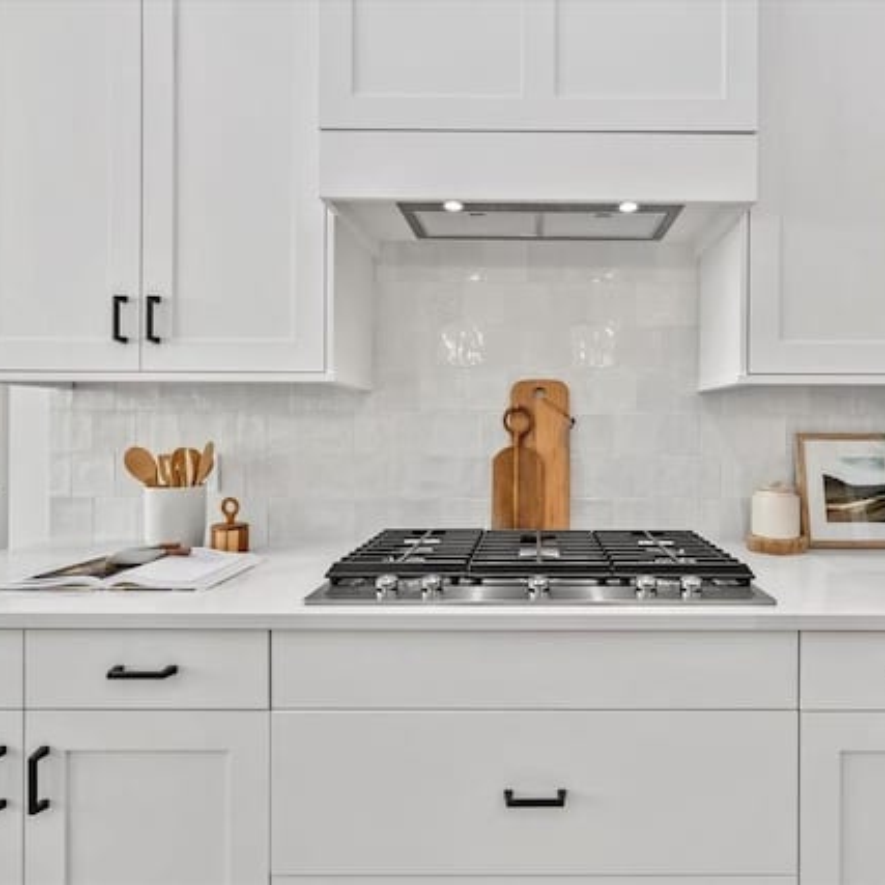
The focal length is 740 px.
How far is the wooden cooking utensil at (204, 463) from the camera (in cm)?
194.3
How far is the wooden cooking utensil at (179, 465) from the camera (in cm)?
190.5
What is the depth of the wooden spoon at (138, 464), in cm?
187.3
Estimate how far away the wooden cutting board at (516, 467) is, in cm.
206.6
